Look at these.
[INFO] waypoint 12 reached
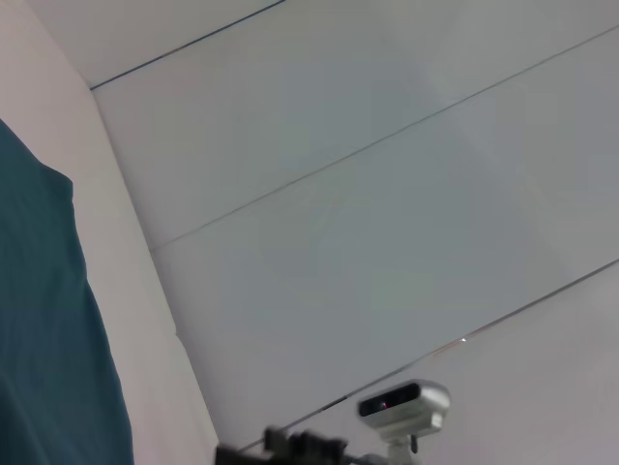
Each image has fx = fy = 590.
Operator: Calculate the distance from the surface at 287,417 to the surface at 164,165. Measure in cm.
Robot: approx. 52.7cm
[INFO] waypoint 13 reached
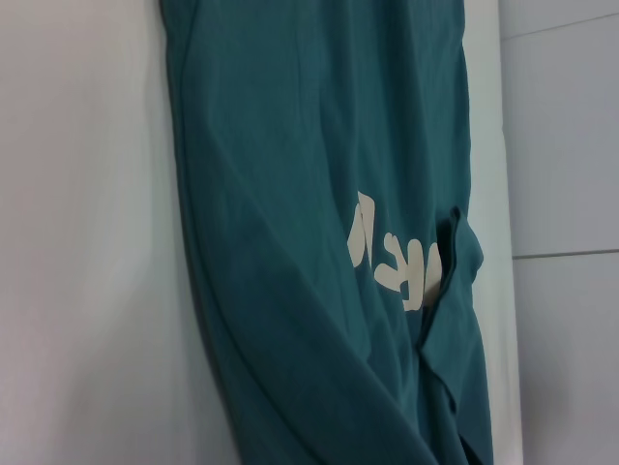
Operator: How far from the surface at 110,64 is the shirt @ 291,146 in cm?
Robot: approx. 10.1cm
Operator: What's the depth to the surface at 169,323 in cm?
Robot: approx. 18.7cm
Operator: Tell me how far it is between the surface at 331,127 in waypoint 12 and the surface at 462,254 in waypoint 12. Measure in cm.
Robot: approx. 34.2cm
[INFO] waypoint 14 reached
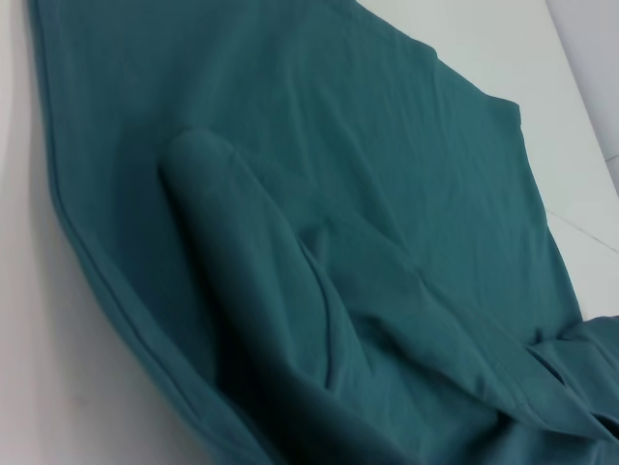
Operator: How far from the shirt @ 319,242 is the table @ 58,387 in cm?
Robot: approx. 16.7cm
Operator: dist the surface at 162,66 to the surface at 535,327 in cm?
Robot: approx. 36.4cm
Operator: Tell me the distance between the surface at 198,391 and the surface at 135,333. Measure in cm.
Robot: approx. 3.5cm
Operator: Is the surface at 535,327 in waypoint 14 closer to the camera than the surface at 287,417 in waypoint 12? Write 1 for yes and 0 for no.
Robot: 1
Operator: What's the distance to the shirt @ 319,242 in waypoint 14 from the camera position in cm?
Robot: approx. 33.4cm
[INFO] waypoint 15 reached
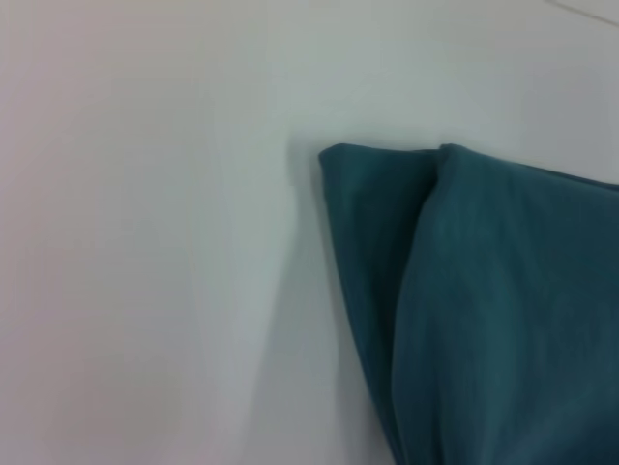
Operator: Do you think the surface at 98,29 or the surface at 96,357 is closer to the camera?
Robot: the surface at 96,357
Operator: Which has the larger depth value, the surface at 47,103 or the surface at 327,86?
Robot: the surface at 327,86
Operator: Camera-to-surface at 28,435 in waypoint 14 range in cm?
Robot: approx. 19.2cm
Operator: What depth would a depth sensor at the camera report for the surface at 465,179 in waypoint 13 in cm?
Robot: approx. 56.8cm
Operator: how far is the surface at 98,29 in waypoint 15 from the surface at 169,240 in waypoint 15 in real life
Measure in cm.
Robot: approx. 9.3cm
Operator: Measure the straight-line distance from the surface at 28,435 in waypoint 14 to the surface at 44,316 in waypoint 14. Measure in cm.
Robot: approx. 4.0cm
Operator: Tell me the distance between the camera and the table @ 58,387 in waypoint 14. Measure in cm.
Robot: approx. 20.4cm
